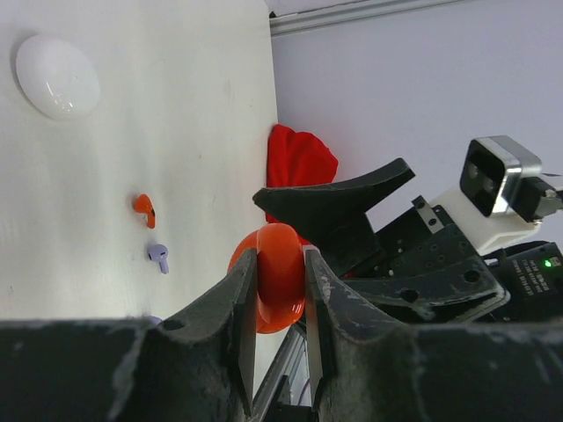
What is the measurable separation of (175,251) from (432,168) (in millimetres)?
619

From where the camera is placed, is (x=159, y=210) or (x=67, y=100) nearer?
(x=67, y=100)

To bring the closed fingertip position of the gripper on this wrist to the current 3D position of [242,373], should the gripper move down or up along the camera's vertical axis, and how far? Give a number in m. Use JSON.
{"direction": "down", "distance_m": 0.021}

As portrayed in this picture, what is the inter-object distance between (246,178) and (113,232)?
304mm

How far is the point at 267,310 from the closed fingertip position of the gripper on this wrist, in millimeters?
24

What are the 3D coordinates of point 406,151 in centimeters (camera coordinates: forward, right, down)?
(76.5, 26.8, -13.1)

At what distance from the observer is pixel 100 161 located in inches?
9.63

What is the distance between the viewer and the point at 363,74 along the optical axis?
765 mm

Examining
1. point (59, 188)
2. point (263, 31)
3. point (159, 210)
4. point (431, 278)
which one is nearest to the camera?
point (431, 278)

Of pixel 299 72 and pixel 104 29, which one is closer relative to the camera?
pixel 104 29

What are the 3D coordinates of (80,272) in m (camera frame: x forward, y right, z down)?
(0.221, -0.134, 0.040)

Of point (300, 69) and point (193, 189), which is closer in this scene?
point (193, 189)

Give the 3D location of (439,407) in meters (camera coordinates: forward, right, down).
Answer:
(0.034, 0.015, 0.020)

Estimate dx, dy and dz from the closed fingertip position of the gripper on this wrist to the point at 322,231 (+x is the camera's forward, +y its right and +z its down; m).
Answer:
(0.129, 0.031, -0.002)

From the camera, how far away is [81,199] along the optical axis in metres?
0.226

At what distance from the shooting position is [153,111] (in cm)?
31.1

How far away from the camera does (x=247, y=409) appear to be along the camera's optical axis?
9.8cm

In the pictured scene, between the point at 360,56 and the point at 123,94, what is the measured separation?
2.046 feet

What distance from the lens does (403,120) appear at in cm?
75.8

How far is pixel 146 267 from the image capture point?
288mm

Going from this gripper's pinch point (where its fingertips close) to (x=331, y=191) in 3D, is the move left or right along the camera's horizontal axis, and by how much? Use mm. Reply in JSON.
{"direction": "right", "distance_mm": 35}

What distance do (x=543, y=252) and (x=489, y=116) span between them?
591 mm

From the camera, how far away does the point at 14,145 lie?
185 millimetres

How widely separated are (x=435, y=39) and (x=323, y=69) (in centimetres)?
24.5

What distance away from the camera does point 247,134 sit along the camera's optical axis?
1.836 feet

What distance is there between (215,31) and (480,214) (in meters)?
0.405

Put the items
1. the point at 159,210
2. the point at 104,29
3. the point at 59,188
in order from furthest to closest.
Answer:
1. the point at 159,210
2. the point at 104,29
3. the point at 59,188
